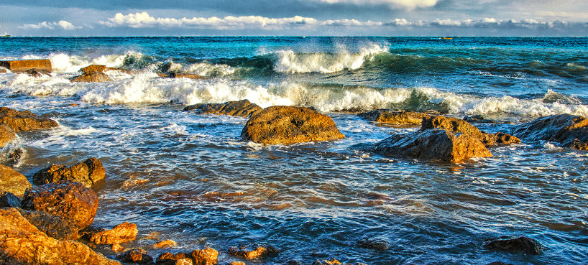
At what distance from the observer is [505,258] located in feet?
12.8

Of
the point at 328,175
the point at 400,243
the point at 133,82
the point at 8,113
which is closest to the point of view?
the point at 400,243

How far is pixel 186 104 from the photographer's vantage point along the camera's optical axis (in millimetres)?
14371

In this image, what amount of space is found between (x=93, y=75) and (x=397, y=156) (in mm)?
14554

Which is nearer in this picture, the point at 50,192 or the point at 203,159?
the point at 50,192

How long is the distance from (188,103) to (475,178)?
10.0 meters

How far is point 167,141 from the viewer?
8.39 m

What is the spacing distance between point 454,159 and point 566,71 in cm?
1631

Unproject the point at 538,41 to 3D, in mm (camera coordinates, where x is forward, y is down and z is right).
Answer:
(61870, -11674, 31378)

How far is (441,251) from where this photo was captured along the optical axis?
4029mm

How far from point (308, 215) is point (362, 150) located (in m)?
3.24

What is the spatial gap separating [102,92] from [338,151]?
962cm

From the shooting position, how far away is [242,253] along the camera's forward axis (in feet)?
13.0

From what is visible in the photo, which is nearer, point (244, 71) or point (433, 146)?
point (433, 146)

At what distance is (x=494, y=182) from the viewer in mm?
6075

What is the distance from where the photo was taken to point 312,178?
6.23 meters

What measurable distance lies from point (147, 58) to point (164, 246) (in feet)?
95.4

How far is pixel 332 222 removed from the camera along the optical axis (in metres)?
4.70

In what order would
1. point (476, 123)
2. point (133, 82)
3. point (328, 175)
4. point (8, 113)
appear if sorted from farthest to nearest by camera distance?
point (133, 82), point (476, 123), point (8, 113), point (328, 175)

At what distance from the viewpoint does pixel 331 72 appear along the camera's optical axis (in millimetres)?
23428

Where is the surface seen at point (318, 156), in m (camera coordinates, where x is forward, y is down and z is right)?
(7.41, 0.38, 0.37)

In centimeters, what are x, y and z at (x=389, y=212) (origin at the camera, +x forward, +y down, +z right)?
(498, 84, 100)

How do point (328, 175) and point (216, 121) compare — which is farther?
point (216, 121)
